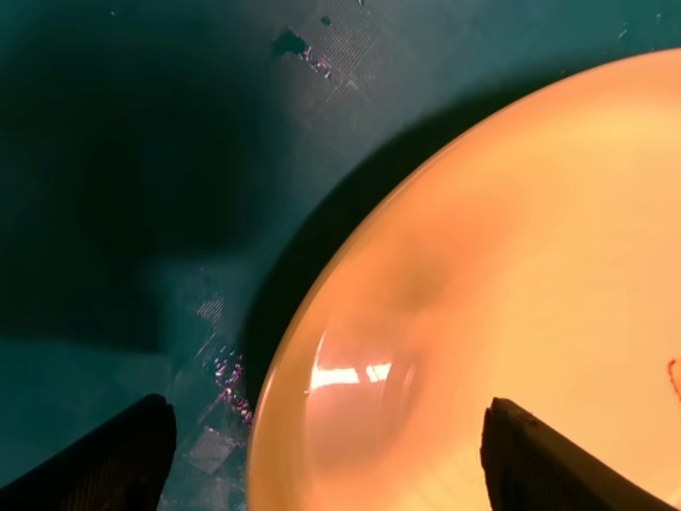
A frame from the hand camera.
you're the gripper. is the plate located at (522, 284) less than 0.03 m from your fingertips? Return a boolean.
False

